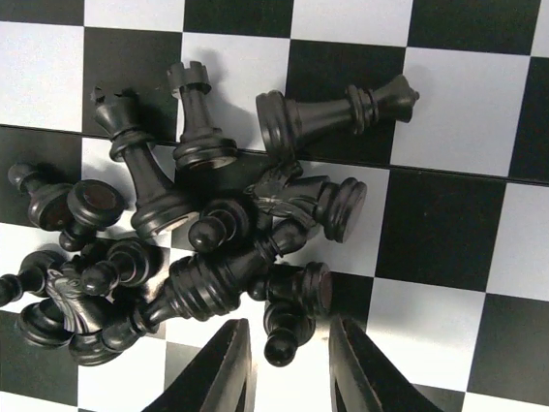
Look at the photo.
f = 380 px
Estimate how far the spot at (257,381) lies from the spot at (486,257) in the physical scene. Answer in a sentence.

The straight-line distance between the spot at (486,257) and the spot at (257,381) is 8.0 cm.

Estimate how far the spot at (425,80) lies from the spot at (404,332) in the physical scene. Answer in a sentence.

The straight-line distance between the spot at (404,332) and the spot at (425,80) is 7.2 cm.

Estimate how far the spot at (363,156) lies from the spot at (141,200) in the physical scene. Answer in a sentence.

The straight-line distance between the spot at (141,200) and the spot at (363,156) is 6.2 cm.

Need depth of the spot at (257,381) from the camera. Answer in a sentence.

By my estimate, the spot at (257,381) is 12.2 cm from the camera.

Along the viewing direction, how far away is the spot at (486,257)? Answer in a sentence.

Along the camera's viewing axis, the spot at (486,257) is 10.4 cm out.

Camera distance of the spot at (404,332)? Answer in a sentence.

Seen from the camera, the spot at (404,332) lies at a depth of 11.1 cm.

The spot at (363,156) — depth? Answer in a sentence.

From the viewpoint of this photo, the spot at (363,156) is 10.6 cm away.

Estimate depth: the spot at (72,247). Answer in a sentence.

By my estimate, the spot at (72,247) is 11.8 cm from the camera.

